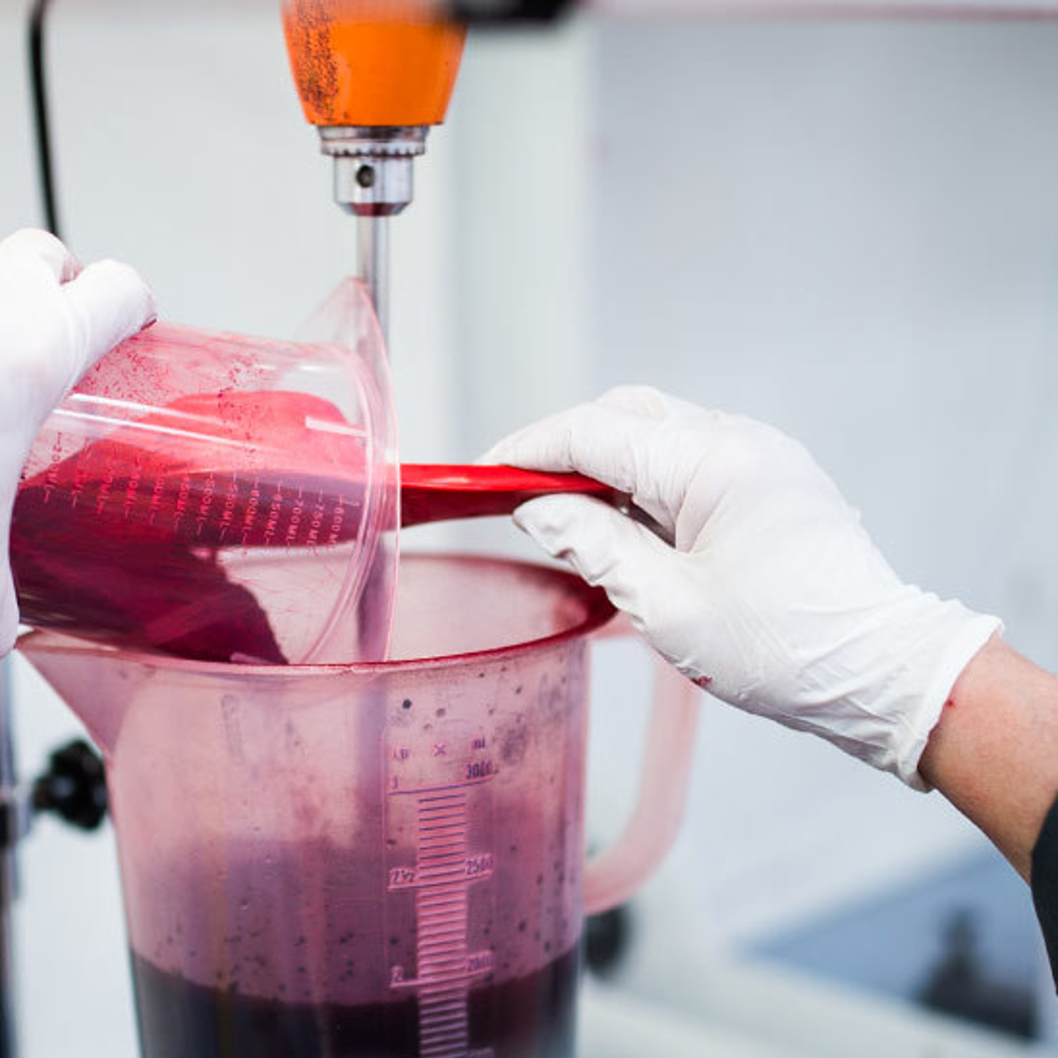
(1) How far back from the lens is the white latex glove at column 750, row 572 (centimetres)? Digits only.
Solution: 73.3
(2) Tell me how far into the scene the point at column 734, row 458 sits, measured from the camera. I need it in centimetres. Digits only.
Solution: 73.6
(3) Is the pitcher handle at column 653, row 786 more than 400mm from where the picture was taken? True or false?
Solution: True
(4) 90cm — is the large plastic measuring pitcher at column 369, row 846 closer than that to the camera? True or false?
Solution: True
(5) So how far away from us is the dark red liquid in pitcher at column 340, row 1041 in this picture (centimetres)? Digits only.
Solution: 70.4
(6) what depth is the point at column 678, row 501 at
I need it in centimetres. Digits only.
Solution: 74.5
